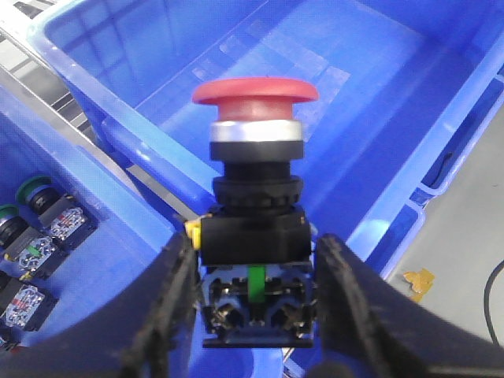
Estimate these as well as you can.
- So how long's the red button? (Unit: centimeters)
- 3.7 centimeters.
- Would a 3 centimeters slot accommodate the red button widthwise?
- Yes.
